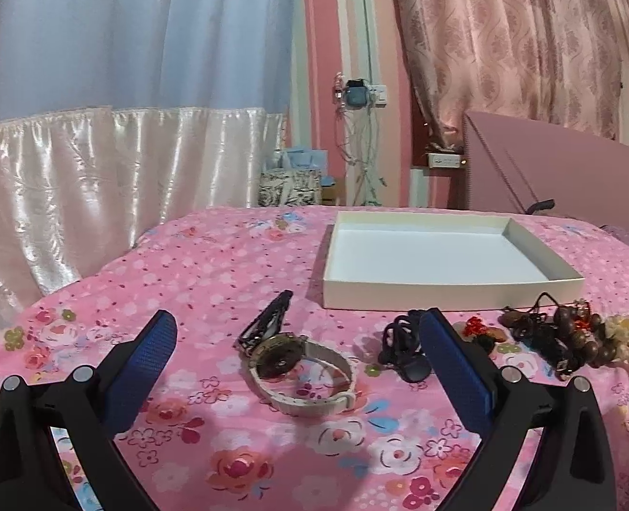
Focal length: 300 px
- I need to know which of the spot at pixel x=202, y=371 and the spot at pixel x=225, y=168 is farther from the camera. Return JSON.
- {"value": "spot at pixel x=225, y=168"}
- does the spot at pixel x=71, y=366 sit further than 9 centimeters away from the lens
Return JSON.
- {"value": true}
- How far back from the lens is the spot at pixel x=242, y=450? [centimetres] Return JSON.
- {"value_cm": 15.2}
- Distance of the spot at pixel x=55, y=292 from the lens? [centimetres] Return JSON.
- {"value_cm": 26.3}
